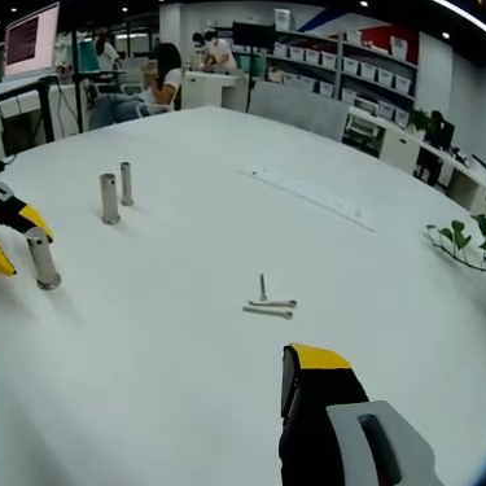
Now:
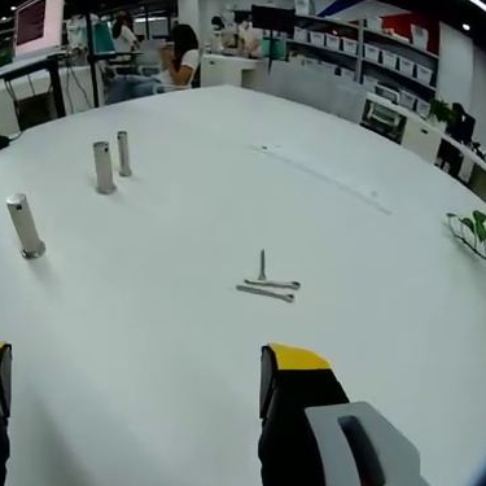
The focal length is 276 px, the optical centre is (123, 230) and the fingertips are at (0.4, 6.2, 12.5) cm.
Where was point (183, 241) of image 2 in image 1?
[189, 269]
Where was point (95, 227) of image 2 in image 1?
[106, 258]
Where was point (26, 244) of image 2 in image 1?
[43, 276]
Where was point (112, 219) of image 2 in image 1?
[119, 249]
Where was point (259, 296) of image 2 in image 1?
[262, 316]
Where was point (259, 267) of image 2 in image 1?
[260, 289]
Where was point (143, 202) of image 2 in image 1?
[146, 231]
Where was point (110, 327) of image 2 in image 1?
[133, 352]
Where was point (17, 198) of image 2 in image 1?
[38, 234]
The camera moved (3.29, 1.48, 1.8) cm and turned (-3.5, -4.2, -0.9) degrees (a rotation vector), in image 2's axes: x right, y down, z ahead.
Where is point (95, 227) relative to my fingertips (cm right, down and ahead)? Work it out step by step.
In image 1: (106, 258)
Lens distortion: small
With the camera's turn undone = (106, 258) rotated by (3.5, 4.2, 0.9) degrees = (126, 241)
Parallax in x = 126 - 95 = 31 px
Pixels from centre = 126 - 123 = 3 px
Depth = (focal length × move right - pixels from centre × move ahead) / parallax = (276 × 3.29 - 3 × 1.8) / 31 = (908.04 - 5.4) / 31 = 902.64 / 31 = 29.1 cm
Right of the camera = (x - centre x) × depth / focal length = (95 - 123) × 29.1 / 276 = -3.0 cm
Down from the camera = (y - centre y) × depth / focal length = (227 - 230) × 29.1 / 276 = -0.3 cm
Offset = (right, down, depth) - fingertips = (-3.0, -0.3, 29.1) - (0.4, 6.2, 12.5) = (-3.4, -6.5, 16.6) cm
Would the fingertips close on that exact spot? no
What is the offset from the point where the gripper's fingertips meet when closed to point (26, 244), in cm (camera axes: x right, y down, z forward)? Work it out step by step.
In image 1: (43, 276)
Lens distortion: small
With the camera's turn undone = (43, 276) rotated by (3.5, 4.2, 0.9) degrees = (65, 257)
Parallax in x = 65 - 26 = 39 px
Pixels from centre = 65 - 123 = -58 px
Depth = (focal length × move right - pixels from centre × move ahead) / parallax = (276 × 3.29 - (-58) × 1.8) / 39 = (908.04 - (-104.4)) / 39 = 1012.44 / 39 = 26.0 cm
Right of the camera ≈ -9.5 cm
Down from the camera ≈ 1.4 cm
Offset = (right, down, depth) - fingertips = (-9.5, 1.4, 26.0) - (0.4, 6.2, 12.5) = (-9.9, -4.8, 13.5) cm
Would the fingertips close on that exact spot? no
